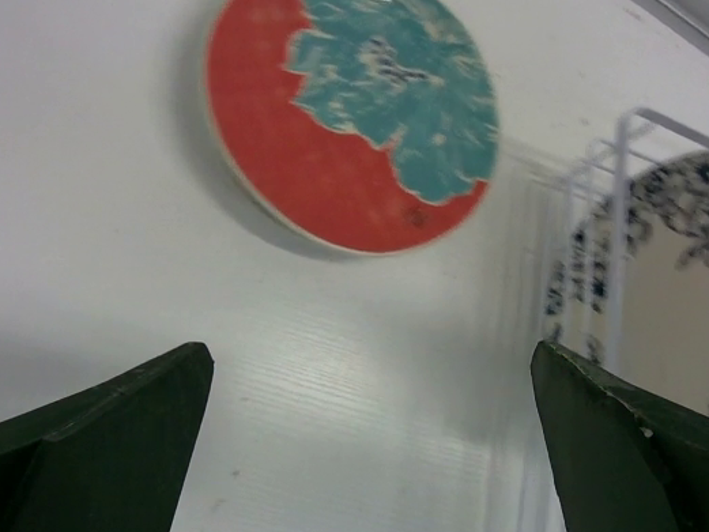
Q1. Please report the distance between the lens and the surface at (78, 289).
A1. about 32.1 centimetres

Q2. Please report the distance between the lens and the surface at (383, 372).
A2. about 37.3 centimetres

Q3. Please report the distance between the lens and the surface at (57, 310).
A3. about 31.5 centimetres

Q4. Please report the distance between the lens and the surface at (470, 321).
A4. about 40.3 centimetres

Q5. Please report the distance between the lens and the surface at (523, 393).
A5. about 40.7 centimetres

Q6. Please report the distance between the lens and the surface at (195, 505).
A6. about 32.0 centimetres

